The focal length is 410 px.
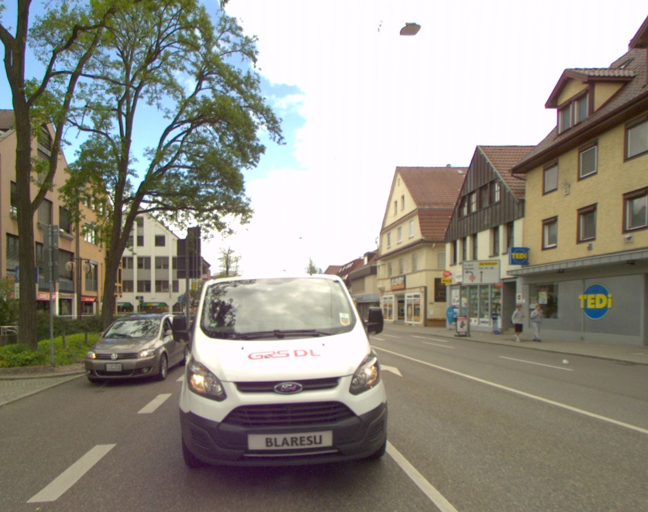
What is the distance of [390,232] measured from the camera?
4562 centimetres

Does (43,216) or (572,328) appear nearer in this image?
(572,328)

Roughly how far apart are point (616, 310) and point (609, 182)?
5112 mm

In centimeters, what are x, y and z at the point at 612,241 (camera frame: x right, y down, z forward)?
(1099, -38, 1836)

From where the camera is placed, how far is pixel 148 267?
56.2 metres

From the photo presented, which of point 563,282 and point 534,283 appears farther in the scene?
point 534,283

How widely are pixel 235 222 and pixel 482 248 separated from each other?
1611cm

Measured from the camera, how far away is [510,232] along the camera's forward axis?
25.4m

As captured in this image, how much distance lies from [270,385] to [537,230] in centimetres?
2253

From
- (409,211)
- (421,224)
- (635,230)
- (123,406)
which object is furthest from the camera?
(409,211)

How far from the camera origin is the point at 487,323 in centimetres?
2674

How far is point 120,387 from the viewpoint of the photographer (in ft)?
27.9

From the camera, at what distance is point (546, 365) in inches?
488

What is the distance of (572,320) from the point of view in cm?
2005

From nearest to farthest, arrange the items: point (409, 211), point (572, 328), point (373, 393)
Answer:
point (373, 393), point (572, 328), point (409, 211)

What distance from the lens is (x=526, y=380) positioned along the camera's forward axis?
30.7 ft

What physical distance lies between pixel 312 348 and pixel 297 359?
313 mm

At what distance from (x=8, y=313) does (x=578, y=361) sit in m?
24.4

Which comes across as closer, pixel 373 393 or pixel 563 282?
pixel 373 393

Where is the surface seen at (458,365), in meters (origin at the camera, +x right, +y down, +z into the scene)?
(3.60, 3.08, 11.85)

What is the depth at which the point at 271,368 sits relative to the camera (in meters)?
3.37

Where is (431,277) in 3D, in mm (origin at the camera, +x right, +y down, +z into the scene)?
(8492, 1990, 35870)

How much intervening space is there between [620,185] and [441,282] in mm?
18417
